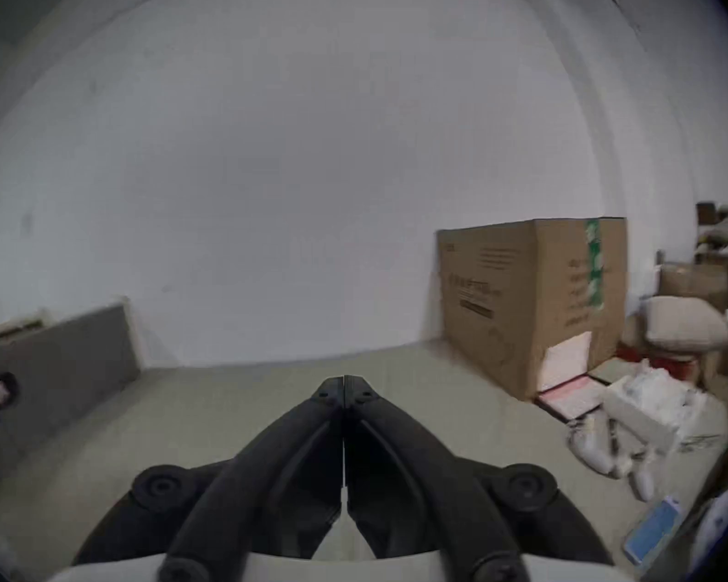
Checking: how far is the spot at (x=235, y=169) from my camera right now?
[A] 61.0 centimeters
[B] 94.8 centimeters
Answer:
[B]
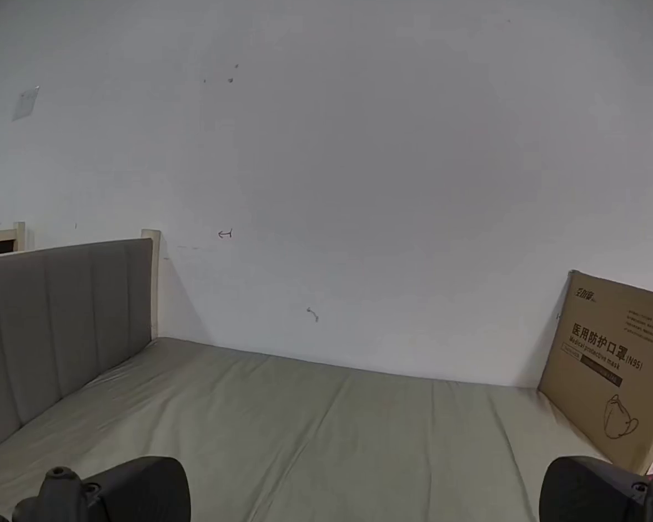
Checking: how far is the spot at (x=608, y=441) from my camera right now?
[A] 34.9 centimeters
[B] 22.4 centimeters
[C] 54.3 centimeters
[D] 84.6 centimeters
Answer:
[C]
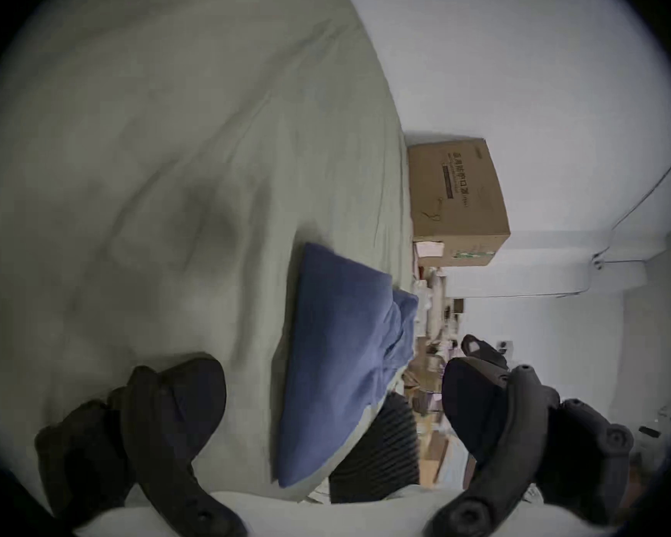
Checking: how far is the spot at (x=165, y=164) from my camera right now?
[A] 3.1 centimeters
[B] 6.4 centimeters
[C] 4.4 centimeters
[D] 2.2 centimeters
Answer:
[B]
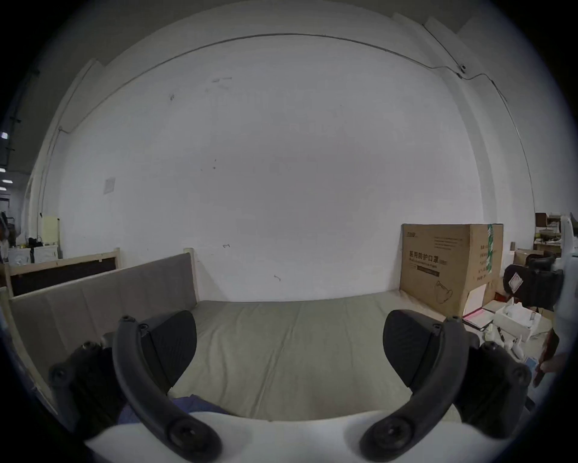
Checking: how far is the spot at (x=162, y=227) from my camera right now?
[A] 956.8 centimeters
[B] 106.9 centimeters
[C] 222.0 centimeters
[D] 460.9 centimeters
Answer:
[B]
